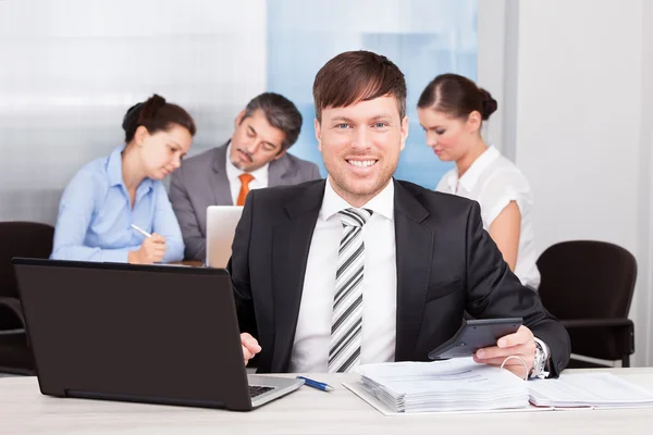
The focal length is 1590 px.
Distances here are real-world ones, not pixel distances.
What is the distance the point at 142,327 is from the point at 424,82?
6385 mm

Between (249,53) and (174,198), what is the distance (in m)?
1.11

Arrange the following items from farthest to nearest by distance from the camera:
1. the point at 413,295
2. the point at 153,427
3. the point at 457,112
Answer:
the point at 457,112 > the point at 413,295 > the point at 153,427

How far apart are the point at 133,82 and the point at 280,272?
4.94 meters

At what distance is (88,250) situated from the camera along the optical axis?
7.17 m

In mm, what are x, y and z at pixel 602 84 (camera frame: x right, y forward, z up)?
(1536, 8866, 742)

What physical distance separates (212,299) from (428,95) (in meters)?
4.57

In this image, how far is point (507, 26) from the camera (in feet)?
30.0

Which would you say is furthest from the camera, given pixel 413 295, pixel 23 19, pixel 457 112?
pixel 23 19

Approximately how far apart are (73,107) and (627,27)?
309 cm

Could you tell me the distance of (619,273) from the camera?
6621mm

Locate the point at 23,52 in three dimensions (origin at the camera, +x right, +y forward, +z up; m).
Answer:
(-1.65, 8.66, 0.90)

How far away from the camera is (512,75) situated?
9.01 metres

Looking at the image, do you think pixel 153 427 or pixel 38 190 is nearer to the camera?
pixel 153 427

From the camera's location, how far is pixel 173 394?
10.2ft

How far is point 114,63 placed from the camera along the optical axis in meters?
8.79

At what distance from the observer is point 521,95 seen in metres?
8.85

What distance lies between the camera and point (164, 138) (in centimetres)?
784

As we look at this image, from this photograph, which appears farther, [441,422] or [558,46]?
[558,46]

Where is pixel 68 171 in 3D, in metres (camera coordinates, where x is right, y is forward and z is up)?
(-1.42, 8.77, 0.25)

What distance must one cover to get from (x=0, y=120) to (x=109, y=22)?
2.63ft

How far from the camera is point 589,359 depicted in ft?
27.4

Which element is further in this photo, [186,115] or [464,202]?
[186,115]
